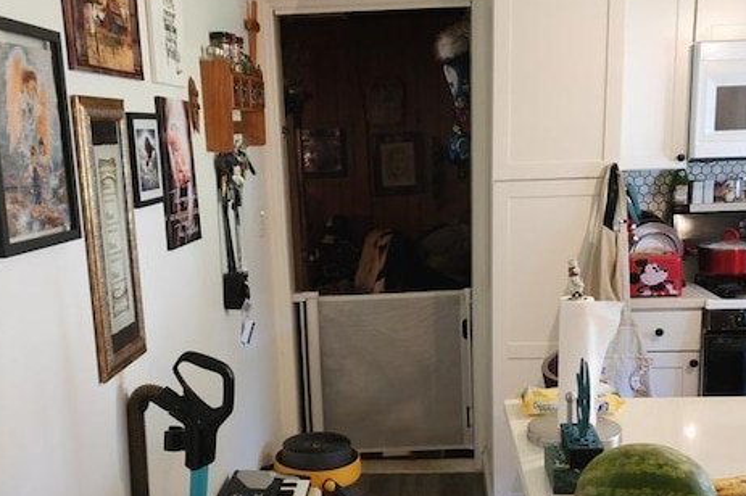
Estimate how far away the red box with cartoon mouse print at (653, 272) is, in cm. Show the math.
Edge pixels: (629, 275), (683, 275)
True size ≈ 21.6 cm
Size in the image = 683 − 629 = 54 px
Focal length ≈ 830 px
Depth = focal length × true size ÷ size in the image = 830 × 21.6 ÷ 54 = 332.0 cm
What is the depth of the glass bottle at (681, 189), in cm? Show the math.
Edge pixels: (679, 168), (679, 214)
True size ≈ 20.2 cm
Size in the image = 214 − 168 = 46 px
Depth = focal length × true size ÷ size in the image = 830 × 20.2 ÷ 46 = 364.5 cm
